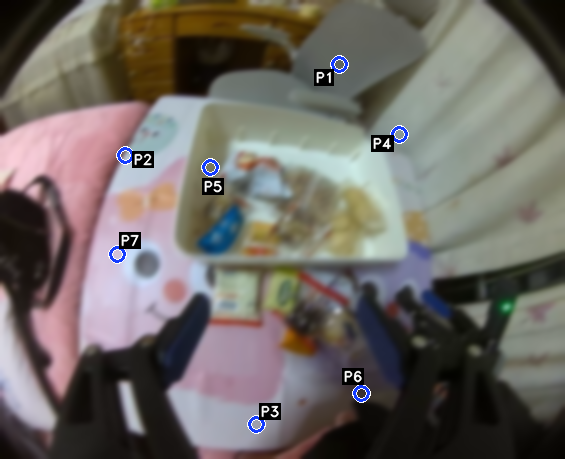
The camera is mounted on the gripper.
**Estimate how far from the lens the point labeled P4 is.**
50.4 centimeters

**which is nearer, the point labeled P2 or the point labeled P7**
the point labeled P7

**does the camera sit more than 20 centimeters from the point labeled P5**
yes

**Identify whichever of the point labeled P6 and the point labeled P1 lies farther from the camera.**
the point labeled P1

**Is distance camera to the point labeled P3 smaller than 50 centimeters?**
yes

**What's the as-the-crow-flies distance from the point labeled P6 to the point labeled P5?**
46.6 centimeters

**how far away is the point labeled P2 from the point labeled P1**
71.7 centimeters

